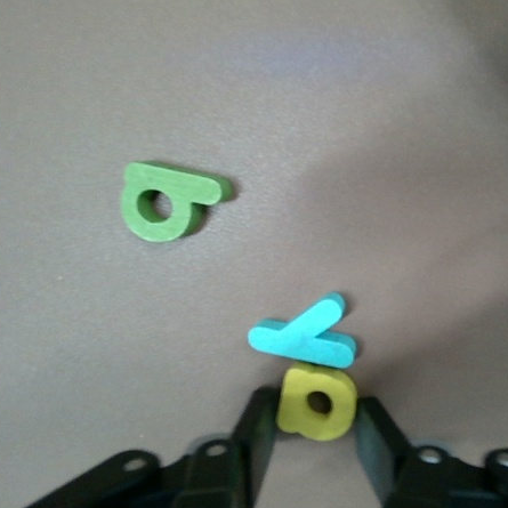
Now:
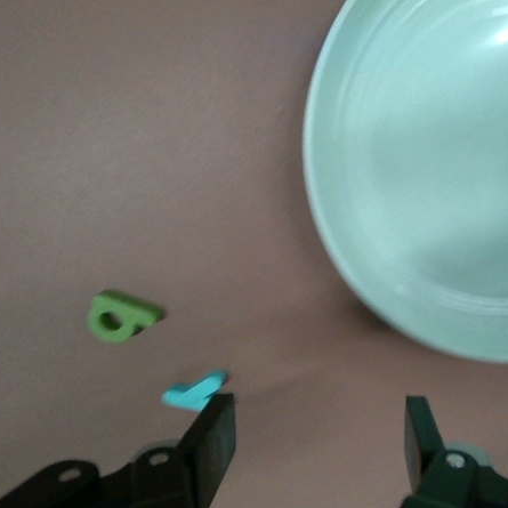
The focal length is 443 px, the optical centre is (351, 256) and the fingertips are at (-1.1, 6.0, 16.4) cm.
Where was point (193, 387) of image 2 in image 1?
[294, 321]
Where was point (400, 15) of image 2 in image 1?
out of view
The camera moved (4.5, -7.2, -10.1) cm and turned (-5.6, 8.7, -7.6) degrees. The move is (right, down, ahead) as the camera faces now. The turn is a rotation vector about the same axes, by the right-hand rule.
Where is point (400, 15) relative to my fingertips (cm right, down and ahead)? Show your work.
Match in image 1: out of view, so can't triangulate
Estimated depth ≈ 18.6 cm
Right of the camera = (x - centre x) × depth / focal length = (400 - 351) × 18.6 / 443 = 2.1 cm
Down from the camera = (y - centre y) × depth / focal length = (15 - 256) × 18.6 / 443 = -10.1 cm
From the fingertips = (right, down, depth) - fingertips = (2.1, -10.1, 18.6) - (-1.1, 6.0, 16.4) = (3.2, -16.1, 2.2) cm
Is that point where the fingertips would close? no
